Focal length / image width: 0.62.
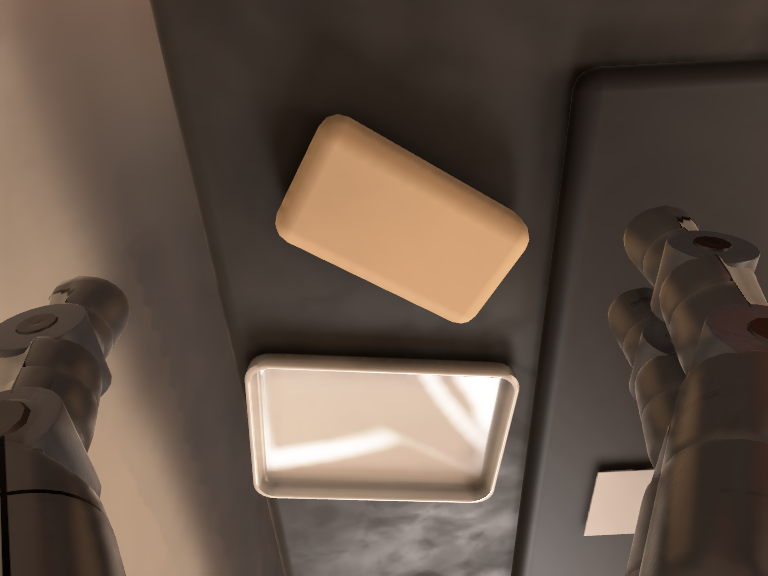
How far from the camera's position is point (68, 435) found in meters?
0.078

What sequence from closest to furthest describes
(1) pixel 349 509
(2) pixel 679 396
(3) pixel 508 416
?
(2) pixel 679 396
(3) pixel 508 416
(1) pixel 349 509

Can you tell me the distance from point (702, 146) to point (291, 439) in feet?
0.740

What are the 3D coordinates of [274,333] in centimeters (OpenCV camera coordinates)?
(-5.1, 2.1, 22.8)

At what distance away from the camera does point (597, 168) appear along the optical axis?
0.183m

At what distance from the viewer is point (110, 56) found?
0.293m

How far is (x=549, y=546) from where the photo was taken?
289 millimetres

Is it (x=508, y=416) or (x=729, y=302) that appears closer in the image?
(x=729, y=302)

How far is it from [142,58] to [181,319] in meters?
0.186

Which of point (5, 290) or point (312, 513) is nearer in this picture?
point (5, 290)

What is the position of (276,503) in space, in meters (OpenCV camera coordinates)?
(-0.063, 0.126, 0.284)

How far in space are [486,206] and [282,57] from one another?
0.090m

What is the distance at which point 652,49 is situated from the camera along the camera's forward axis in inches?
6.89

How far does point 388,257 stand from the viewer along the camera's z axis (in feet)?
0.599

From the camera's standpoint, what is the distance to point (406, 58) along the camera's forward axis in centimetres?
17.5

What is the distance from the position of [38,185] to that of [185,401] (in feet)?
0.661

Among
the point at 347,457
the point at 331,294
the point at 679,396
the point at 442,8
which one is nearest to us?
the point at 679,396

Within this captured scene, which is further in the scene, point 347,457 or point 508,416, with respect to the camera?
point 347,457

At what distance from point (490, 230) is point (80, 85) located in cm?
23.5

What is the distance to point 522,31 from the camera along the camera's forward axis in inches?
6.75

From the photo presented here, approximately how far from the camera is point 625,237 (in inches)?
4.82

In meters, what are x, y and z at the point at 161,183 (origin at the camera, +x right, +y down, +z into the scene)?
(-0.161, -0.076, 0.353)

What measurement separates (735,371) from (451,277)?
12.7cm
